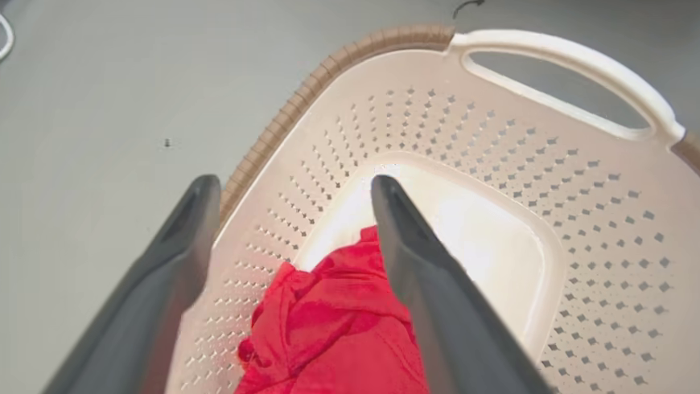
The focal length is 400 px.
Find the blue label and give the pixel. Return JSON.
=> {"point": null}
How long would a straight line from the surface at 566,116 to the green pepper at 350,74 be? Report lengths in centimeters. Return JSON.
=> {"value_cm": null}
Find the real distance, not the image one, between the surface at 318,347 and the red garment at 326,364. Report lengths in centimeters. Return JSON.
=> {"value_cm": 1.6}
